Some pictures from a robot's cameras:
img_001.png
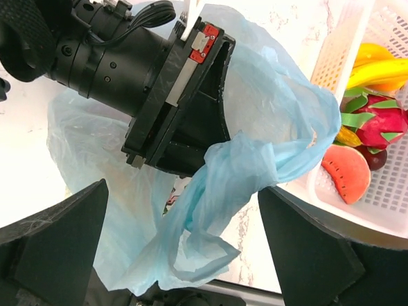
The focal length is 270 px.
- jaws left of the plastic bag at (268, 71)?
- yes
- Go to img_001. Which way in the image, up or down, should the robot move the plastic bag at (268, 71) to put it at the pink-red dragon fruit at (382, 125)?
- down
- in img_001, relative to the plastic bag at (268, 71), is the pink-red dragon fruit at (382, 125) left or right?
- right
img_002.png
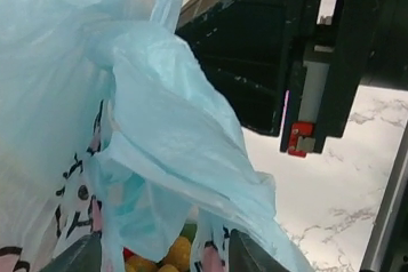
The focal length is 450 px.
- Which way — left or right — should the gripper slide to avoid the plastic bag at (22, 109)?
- right
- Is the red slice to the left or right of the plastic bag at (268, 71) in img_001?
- right
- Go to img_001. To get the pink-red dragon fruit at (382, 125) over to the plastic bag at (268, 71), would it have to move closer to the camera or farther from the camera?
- closer
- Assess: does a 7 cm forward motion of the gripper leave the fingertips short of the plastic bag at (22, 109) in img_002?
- no
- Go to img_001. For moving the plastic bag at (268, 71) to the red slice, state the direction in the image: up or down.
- down
